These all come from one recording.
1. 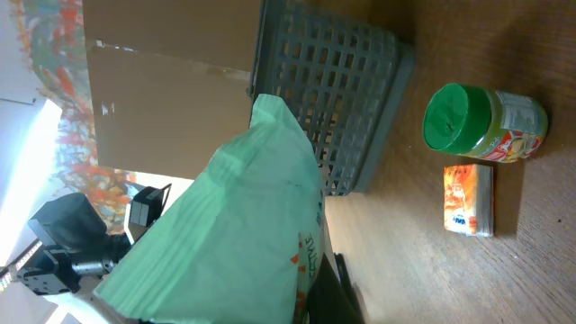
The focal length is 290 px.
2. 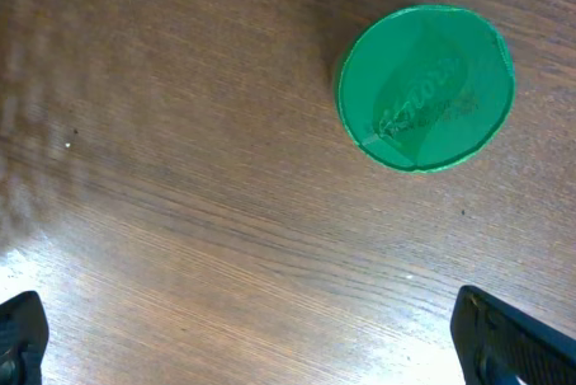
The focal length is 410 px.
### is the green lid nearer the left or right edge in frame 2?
right

